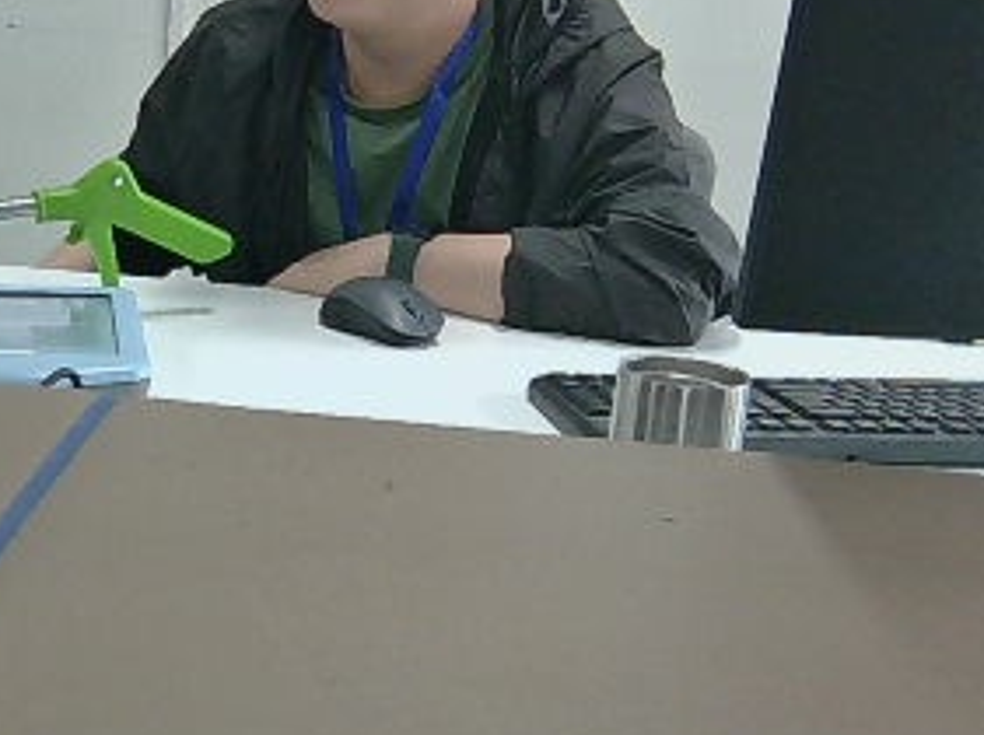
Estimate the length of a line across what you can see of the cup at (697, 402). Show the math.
Real span ≈ 5.6 cm
Endpoints: (613, 394), (745, 407)
Apparent span = √((745 - 613)² + (407 - 394)²) = 133 px
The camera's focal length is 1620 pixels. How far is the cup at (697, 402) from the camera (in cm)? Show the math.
Distance from the camera = focal length × real span / apparent span = 1620 × 5.6 / 133 = 68.2 cm
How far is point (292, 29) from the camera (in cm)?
135.5
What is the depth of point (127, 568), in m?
0.51
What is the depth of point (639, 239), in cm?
126.0
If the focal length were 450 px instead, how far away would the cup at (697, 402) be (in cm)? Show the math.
Distance from the camera = focal length × real span / apparent span = 450 × 5.6 / 133 = 18.9 cm
